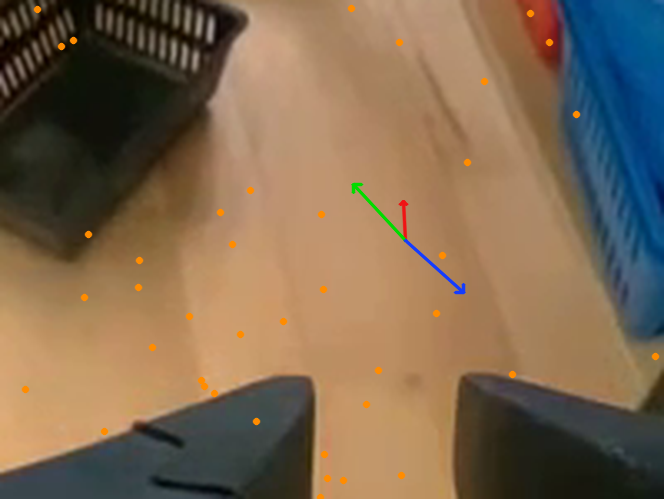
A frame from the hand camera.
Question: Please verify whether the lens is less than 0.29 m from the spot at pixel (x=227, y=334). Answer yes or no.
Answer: No.

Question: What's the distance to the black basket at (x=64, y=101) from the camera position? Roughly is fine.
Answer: ~0.59 m.

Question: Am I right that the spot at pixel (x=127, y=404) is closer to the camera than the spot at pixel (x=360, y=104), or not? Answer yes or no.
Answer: Yes.

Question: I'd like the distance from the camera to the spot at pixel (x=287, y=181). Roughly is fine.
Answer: ~0.57 m.

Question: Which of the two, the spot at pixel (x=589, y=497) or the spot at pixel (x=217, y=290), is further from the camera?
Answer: The spot at pixel (x=217, y=290).

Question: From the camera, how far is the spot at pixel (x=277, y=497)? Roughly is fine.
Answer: ~0.08 m.

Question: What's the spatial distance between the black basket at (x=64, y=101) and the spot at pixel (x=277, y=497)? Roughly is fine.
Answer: ~0.55 m.

